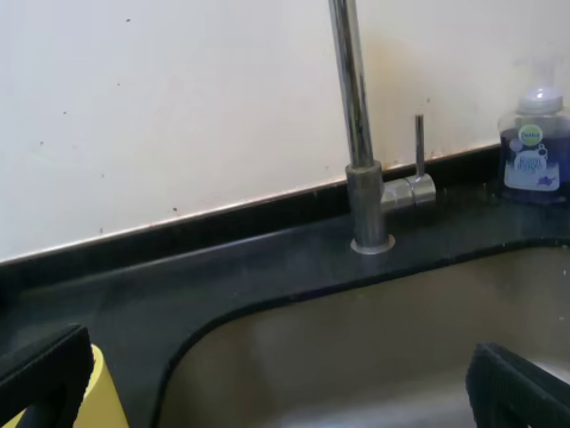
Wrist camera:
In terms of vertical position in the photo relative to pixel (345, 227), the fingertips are further down.
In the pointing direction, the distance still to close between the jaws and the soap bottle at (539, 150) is 31.2 centimeters.
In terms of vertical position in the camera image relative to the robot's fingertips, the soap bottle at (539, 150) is further up.
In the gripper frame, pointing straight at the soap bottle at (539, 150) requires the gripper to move down.
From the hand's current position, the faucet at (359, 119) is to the right.
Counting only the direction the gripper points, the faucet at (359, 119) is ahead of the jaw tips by 28.1 centimeters.
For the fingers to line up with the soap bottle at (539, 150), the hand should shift 26.0 centimeters right.
